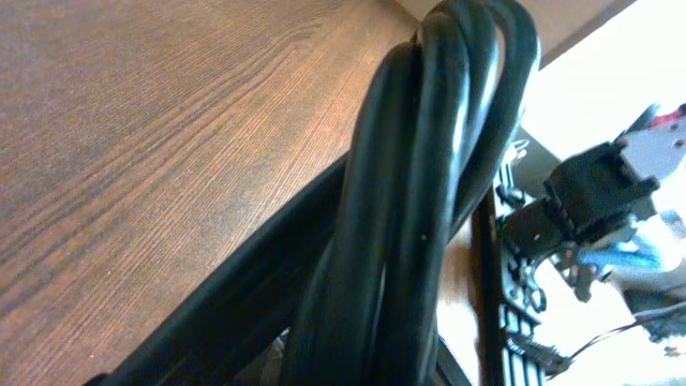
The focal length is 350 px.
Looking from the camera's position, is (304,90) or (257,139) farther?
(304,90)

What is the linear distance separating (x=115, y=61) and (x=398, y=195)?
29.6 centimetres

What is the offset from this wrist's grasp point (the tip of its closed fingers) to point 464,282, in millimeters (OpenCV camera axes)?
(132, 63, 281)

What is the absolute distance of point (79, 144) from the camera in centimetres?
22.1

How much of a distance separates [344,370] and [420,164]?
0.040 meters

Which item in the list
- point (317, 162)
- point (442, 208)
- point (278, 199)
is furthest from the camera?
point (317, 162)

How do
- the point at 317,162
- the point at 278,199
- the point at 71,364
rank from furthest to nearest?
1. the point at 317,162
2. the point at 278,199
3. the point at 71,364

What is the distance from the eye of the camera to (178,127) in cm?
27.0

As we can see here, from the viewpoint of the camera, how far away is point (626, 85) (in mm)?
2006

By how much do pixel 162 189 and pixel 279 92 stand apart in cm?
17.3

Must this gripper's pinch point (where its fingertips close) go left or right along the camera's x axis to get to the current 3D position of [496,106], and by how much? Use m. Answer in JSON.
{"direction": "right", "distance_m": 0.035}

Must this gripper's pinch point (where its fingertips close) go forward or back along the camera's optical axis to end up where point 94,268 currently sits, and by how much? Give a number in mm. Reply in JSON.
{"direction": "forward", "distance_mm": 95}

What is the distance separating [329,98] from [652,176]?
0.329 metres

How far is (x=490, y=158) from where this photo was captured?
3.04 inches

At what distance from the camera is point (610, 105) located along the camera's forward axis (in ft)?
6.905

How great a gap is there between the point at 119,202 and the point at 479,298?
347mm

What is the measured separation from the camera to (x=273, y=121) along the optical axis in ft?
1.100

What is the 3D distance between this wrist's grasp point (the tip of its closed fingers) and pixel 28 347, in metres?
0.163

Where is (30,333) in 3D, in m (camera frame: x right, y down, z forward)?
(-0.147, 0.066, 0.162)

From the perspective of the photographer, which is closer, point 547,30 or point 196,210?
point 196,210

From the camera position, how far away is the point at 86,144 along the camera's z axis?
223 millimetres

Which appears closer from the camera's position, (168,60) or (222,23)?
(168,60)

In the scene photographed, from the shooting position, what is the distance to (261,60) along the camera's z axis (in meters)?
0.376

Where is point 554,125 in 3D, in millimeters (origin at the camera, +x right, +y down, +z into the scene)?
(1402, -449, 2298)

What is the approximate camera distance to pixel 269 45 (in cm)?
40.0

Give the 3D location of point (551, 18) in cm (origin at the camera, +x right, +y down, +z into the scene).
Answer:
(43.1, -36.3, 71.6)

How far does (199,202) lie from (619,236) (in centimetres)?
39.0
